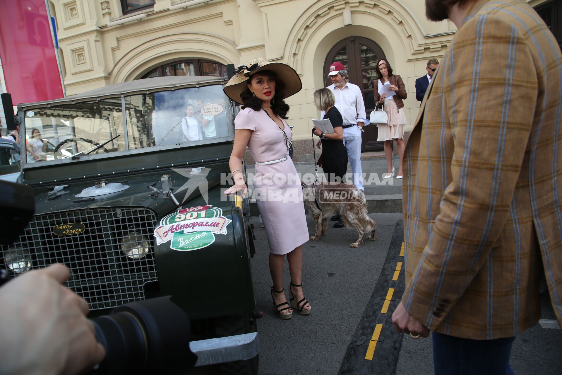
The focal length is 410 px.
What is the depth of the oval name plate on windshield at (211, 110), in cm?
383.2
